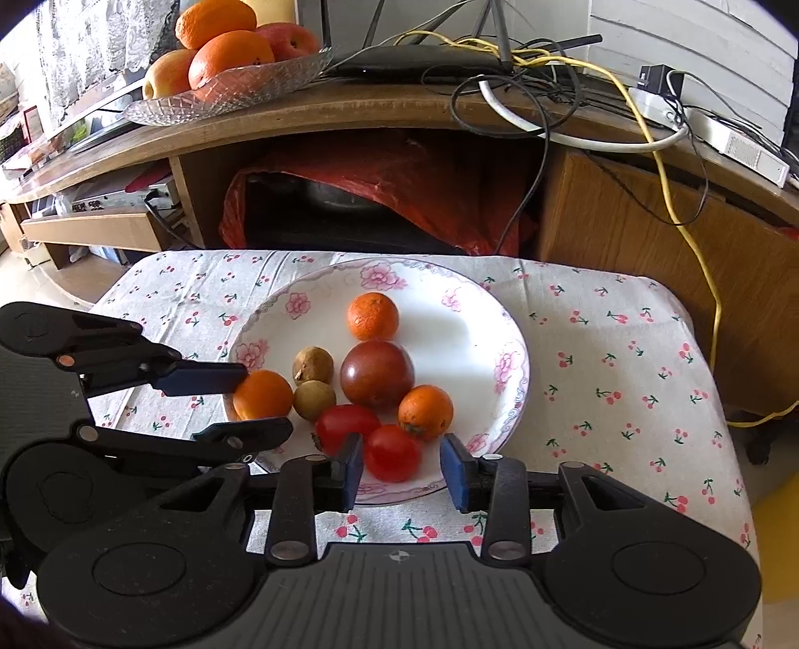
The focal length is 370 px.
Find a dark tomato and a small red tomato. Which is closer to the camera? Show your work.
Dark tomato: at (377, 372), depth ≈ 19.5 cm
Small red tomato: at (392, 452), depth ≈ 17.0 cm
Comparison: 17.0 < 19.5
Closer to the camera: small red tomato
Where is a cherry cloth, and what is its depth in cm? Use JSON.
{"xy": [624, 360], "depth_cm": 23.6}
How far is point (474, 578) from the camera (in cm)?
4.9
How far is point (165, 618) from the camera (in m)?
0.033
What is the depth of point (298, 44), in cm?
27.1
